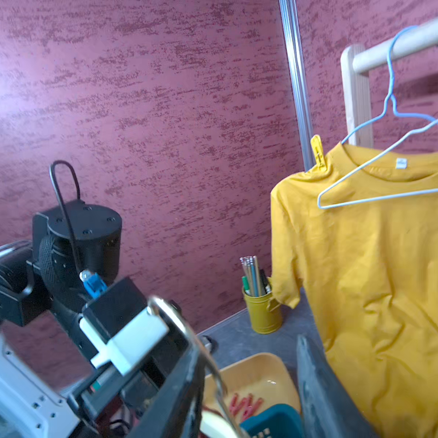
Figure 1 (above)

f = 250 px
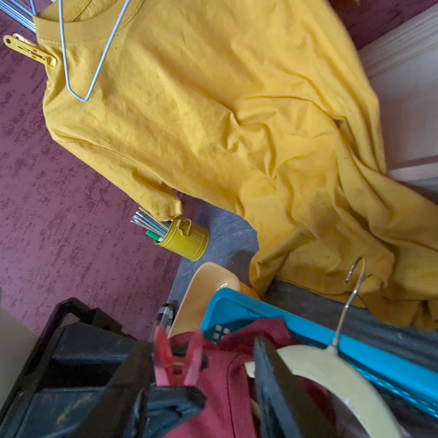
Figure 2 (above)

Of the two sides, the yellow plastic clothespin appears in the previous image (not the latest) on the right.
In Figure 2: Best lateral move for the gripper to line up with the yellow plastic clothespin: left.
